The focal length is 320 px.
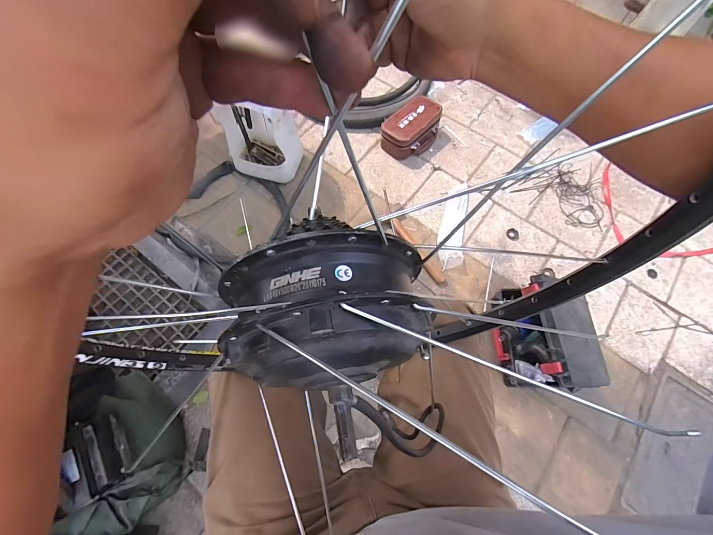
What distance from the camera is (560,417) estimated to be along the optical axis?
902mm

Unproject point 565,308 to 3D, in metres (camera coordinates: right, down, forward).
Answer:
(0.523, 0.102, 0.808)

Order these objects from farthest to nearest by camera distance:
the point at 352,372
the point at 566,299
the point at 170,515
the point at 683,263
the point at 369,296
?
the point at 683,263 > the point at 170,515 > the point at 566,299 > the point at 352,372 > the point at 369,296

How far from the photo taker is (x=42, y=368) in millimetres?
124

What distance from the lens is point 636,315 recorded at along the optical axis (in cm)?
101.7

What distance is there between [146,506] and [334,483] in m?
0.536

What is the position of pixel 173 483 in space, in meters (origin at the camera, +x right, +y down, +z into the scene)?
(-0.452, 0.534, 0.797)

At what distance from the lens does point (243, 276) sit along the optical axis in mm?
209

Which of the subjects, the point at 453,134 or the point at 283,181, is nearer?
the point at 283,181

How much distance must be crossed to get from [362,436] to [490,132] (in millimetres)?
1172

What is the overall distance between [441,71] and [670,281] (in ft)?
4.116

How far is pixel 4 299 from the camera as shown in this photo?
0.297ft

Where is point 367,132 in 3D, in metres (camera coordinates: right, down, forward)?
(0.044, -0.534, 1.284)

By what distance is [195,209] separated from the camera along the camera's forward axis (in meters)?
1.101

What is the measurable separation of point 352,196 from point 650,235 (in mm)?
958

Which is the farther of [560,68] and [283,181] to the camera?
[283,181]

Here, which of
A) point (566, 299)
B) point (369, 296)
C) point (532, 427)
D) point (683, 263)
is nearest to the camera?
point (369, 296)

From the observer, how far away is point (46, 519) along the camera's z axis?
7.03 inches

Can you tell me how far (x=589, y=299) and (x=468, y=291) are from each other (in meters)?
0.385

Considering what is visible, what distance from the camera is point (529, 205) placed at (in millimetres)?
1153

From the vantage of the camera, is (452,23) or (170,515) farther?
(170,515)

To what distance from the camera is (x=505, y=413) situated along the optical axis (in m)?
0.922

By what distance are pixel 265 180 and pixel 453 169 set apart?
0.692 m
